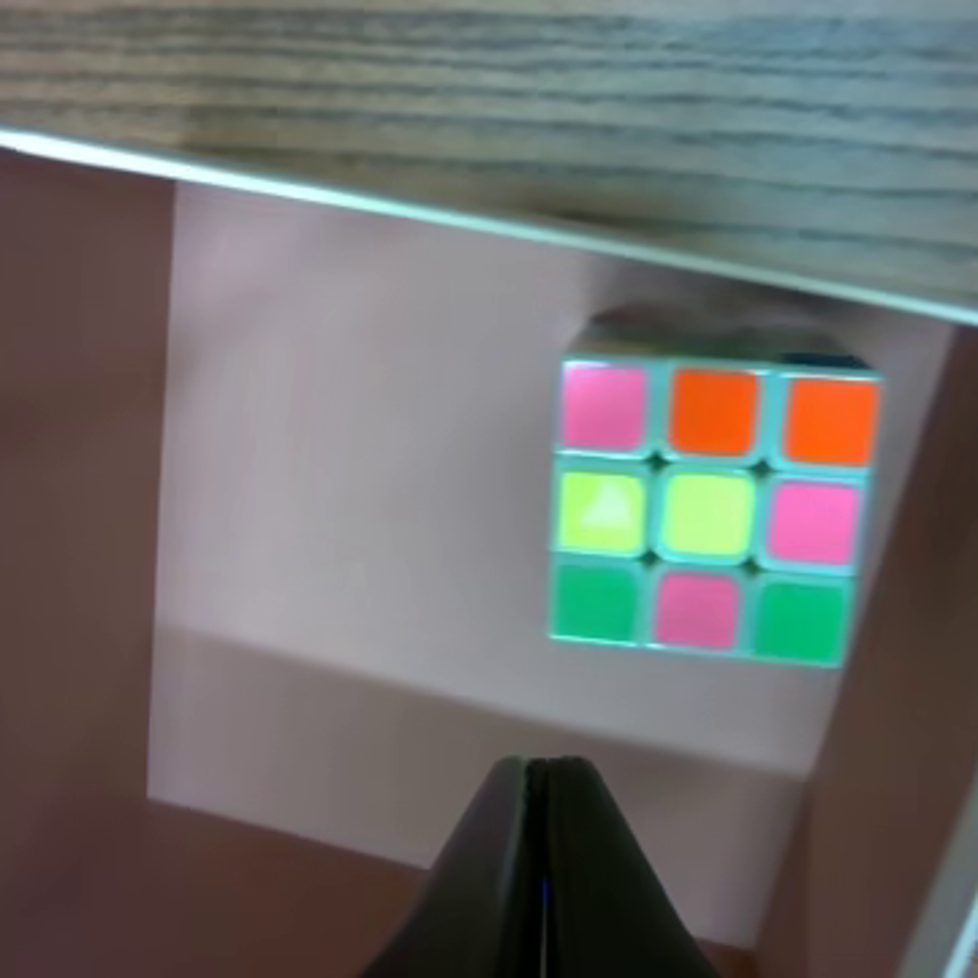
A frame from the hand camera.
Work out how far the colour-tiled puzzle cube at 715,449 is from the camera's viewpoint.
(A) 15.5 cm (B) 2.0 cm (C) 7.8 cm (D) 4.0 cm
A
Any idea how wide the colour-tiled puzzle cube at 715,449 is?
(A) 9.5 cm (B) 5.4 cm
B
